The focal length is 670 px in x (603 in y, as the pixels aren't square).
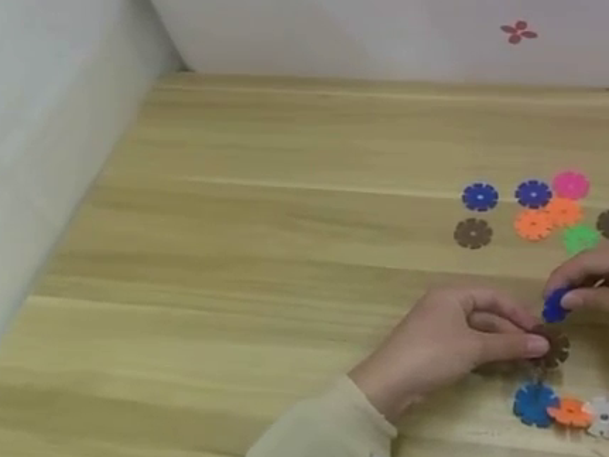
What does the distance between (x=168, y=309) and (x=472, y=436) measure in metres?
0.263

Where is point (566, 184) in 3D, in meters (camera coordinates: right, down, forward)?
(0.237, -0.041, 0.586)

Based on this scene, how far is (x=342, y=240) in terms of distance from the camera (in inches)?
24.07

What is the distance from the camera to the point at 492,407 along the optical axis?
0.502 metres

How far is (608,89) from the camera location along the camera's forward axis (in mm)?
644

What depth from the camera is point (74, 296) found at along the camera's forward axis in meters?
0.620

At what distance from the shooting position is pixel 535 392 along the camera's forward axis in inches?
18.95

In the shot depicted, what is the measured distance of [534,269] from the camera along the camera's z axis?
1.804ft

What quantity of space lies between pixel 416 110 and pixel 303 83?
133 mm

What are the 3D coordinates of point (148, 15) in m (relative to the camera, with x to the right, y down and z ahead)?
(-0.170, -0.257, 0.735)

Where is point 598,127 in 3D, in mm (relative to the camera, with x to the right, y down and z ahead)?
(285, -105, 614)

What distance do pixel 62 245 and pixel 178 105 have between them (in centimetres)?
19.9

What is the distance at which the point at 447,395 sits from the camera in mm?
511

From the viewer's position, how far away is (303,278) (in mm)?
596

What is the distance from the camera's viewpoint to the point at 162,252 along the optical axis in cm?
63.5
